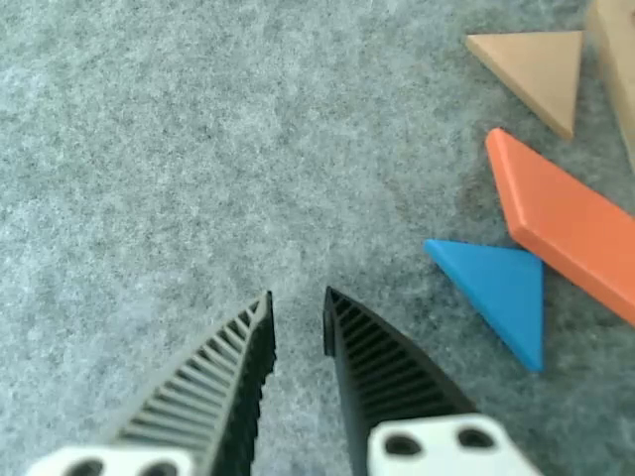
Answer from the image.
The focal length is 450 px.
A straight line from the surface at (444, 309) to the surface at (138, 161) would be 10 cm long.
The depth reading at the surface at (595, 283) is 11 cm.
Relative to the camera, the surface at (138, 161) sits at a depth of 15 cm.
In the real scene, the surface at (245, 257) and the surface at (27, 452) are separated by 9 cm, point to point.
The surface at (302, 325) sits 13 cm from the camera.
